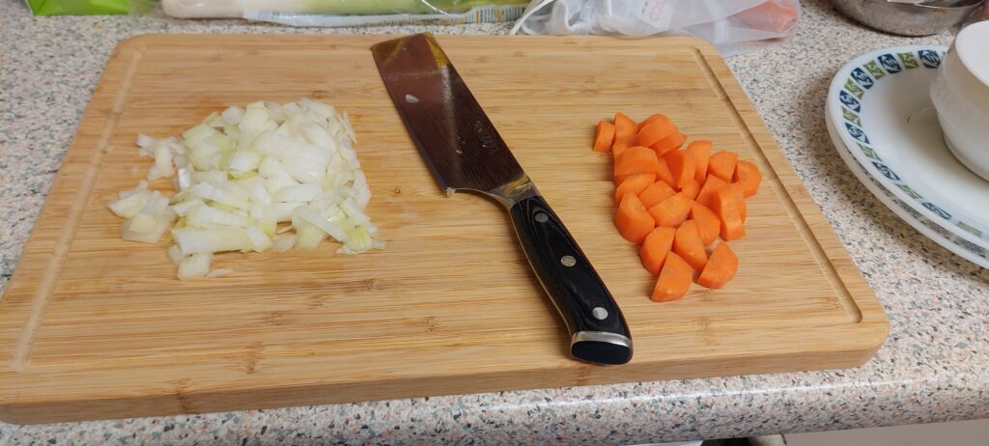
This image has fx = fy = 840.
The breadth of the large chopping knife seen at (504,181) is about 4.9 cm.
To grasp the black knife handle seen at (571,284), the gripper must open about 2.8 cm.
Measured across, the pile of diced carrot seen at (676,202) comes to 9.2 cm.
